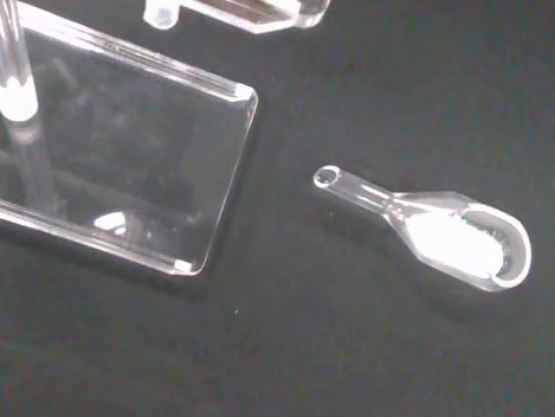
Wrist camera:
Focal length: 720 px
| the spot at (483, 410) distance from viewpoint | 0.33 metres |
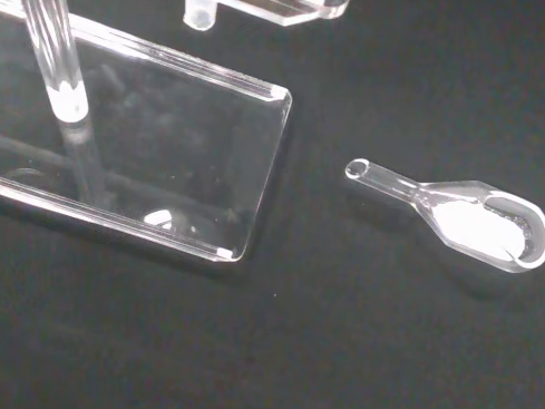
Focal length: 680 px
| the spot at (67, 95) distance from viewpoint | 0.31 metres |
